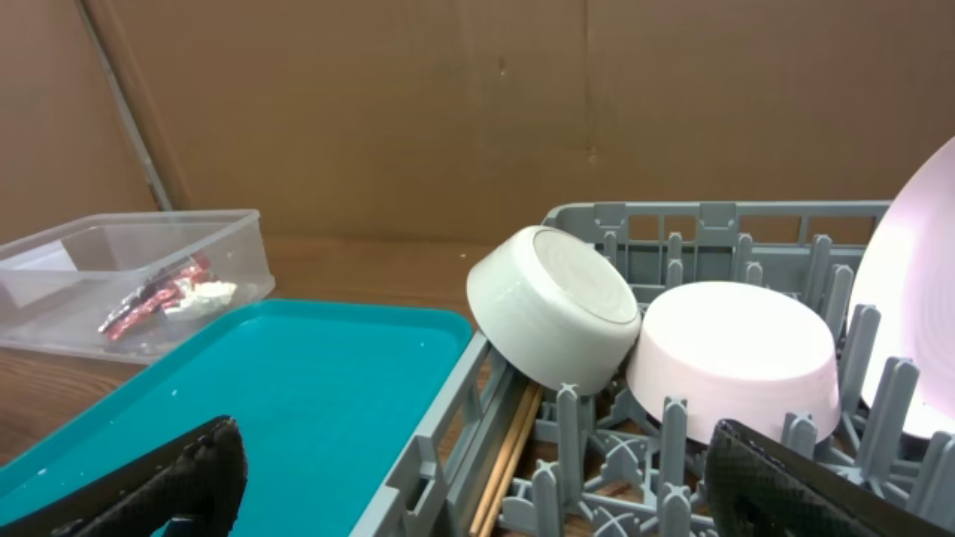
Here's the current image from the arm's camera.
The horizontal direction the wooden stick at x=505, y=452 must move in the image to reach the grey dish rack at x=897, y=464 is right.
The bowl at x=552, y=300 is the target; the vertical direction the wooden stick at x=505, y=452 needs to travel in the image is up.
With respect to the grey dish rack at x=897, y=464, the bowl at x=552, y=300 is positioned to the left in the frame.
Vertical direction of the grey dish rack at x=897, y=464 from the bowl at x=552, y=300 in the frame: down
